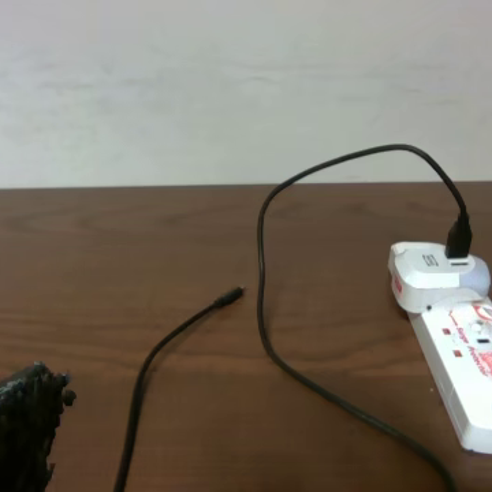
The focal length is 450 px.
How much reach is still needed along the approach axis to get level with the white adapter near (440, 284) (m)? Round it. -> 0.22 meters
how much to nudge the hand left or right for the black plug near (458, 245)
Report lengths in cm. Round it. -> Right 14 centimeters
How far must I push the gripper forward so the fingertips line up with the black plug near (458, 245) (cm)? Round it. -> 24 centimeters
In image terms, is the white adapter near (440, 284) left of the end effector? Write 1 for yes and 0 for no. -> 0
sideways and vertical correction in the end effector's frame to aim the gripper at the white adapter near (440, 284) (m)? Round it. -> Right 0.13 meters, then down 0.09 meters
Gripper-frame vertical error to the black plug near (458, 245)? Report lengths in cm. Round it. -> Down 7 centimeters
